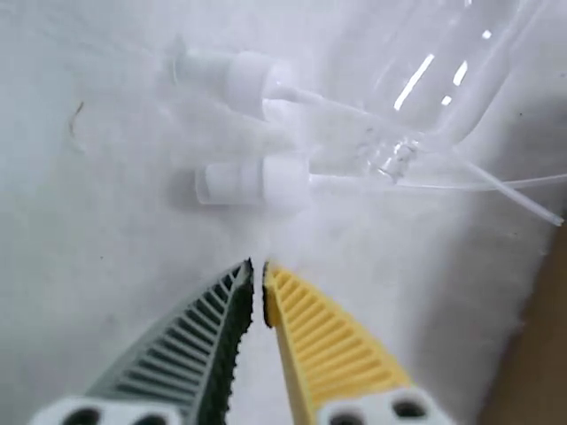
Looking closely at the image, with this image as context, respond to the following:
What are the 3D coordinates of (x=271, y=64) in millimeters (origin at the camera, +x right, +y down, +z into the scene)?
(-2, -56, 157)

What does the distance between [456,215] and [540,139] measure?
4.5 centimetres

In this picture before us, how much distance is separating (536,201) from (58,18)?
7.89 inches

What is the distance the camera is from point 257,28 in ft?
0.520

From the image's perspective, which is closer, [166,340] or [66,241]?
[166,340]

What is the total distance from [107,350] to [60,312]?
0.023 m

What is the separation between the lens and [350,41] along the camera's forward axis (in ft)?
0.520

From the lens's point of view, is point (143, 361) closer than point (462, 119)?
Yes

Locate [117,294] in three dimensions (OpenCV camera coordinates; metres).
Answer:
(-0.061, 0.033, 0.156)

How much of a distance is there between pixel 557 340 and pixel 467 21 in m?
0.122

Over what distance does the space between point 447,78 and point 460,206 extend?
0.050 m

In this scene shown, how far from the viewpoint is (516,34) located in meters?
0.159

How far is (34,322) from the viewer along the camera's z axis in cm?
15.6

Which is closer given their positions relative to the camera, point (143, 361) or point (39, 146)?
point (143, 361)

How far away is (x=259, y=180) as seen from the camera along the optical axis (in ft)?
0.469

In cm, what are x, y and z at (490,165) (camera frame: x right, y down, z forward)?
(8.4, -1.7, 15.9)

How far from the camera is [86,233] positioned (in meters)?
0.157

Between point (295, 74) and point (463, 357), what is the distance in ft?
0.419

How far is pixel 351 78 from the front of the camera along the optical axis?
0.519ft

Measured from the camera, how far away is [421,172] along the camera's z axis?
0.158 m

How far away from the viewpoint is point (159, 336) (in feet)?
0.319
